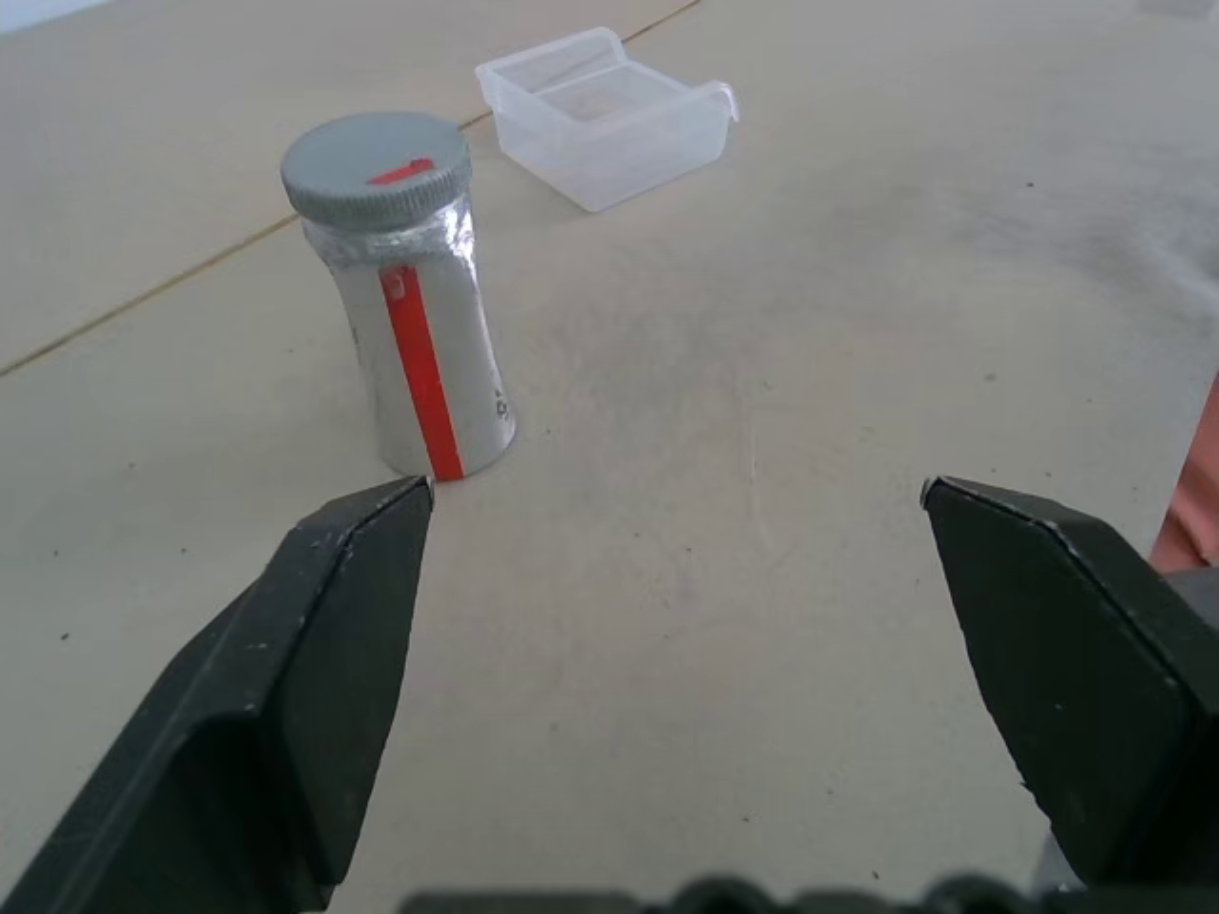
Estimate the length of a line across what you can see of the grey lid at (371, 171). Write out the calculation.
True size ≈ 4.9 cm
Opposite edges: (280, 171), (471, 171)
Size in pixels = 471 - 280 = 191 px
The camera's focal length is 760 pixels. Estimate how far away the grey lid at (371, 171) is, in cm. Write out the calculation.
Depth = focal length × true size / size in pixels = 760 × 4.9 / 191 = 19.5 cm
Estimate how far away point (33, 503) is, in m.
0.24
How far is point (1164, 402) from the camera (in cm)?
27.2
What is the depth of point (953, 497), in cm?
9.6
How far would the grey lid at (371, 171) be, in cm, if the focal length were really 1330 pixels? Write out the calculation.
Depth = focal length × true size / size in pixels = 1330 × 4.9 / 191 = 34.1 cm
